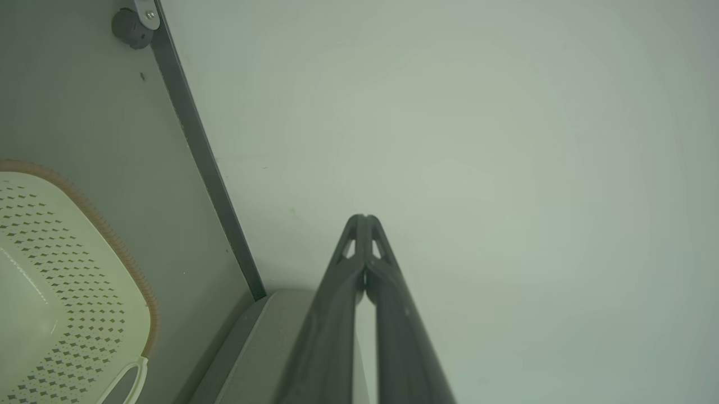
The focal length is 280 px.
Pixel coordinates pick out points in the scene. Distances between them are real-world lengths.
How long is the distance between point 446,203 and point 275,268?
49.4 cm

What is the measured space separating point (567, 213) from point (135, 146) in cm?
84.8

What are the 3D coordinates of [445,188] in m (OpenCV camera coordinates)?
(0.177, -0.053, 0.575)

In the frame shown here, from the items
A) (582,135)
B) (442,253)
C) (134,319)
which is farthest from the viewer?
(442,253)

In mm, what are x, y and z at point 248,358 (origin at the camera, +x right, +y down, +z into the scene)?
(-255, 327, 604)

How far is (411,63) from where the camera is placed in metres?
0.48

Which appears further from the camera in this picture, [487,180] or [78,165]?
[487,180]

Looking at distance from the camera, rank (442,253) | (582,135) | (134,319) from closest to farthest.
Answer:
(134,319)
(582,135)
(442,253)

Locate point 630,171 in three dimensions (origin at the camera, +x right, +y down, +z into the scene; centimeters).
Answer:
(49.1, -7.7, 47.6)

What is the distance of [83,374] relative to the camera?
327 mm

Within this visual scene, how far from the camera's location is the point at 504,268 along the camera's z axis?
632 millimetres

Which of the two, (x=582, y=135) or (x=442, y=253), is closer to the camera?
(x=582, y=135)

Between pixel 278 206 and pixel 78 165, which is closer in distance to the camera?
pixel 78 165

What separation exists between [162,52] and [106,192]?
0.29 m

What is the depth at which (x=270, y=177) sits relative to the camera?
0.63 meters

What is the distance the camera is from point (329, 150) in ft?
1.89

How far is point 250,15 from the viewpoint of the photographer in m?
0.47

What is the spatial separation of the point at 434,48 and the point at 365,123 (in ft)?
0.57

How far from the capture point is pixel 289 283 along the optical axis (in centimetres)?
79.0

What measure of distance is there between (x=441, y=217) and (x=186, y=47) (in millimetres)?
623

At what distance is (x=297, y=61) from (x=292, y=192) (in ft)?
0.90

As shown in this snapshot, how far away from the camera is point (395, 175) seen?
585mm

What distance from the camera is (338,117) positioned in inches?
21.29
